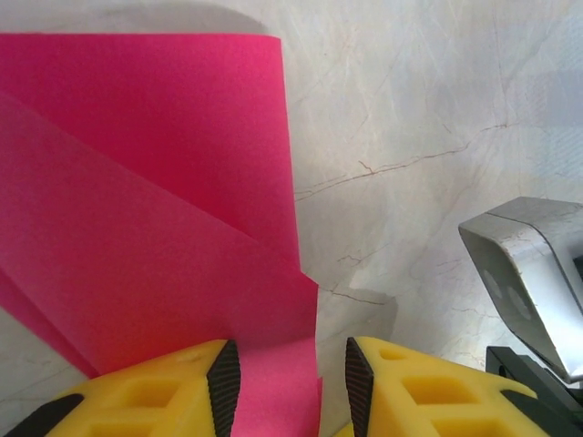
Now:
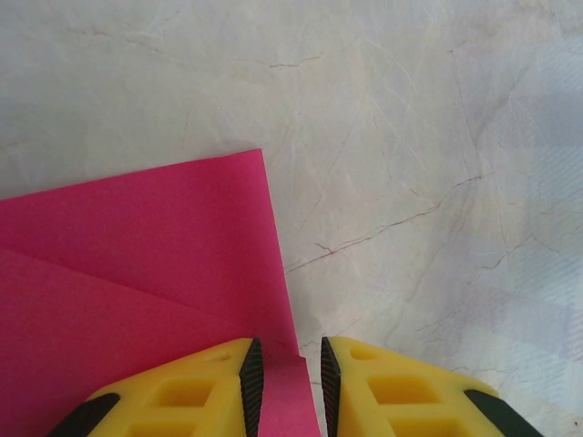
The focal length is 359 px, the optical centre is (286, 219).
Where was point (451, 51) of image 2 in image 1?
out of view
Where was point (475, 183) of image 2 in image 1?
[501, 131]
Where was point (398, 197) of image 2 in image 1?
[433, 130]
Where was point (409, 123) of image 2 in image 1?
[448, 58]
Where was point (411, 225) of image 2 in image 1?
[441, 160]
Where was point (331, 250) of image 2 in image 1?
[371, 171]
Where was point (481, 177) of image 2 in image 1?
[506, 125]
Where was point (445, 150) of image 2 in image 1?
[478, 92]
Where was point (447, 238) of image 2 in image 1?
[471, 180]
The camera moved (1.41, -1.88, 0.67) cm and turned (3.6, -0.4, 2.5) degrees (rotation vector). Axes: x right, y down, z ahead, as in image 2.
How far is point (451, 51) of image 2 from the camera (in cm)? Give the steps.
In image 1: out of view, so can't triangulate
Depth by eye: about 13.4 cm
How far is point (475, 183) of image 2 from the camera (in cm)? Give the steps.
In image 1: (501, 131)
Lens distortion: small
Without the rotation = (501, 131) rotated by (-3.6, 0.4, -2.5) degrees = (498, 145)
Disparity in y = 145 - 183 = -38 px
Pixels from centre = 145 - 219 = -74 px
Depth = (focal length * move down - pixels from centre * move ahead) / disparity = (359 * (-1.88) - (-74) * 0.67) / (-38) = (-674.92 - (-49.58)) / (-38) = -625.34 / (-38) = 16.5 cm
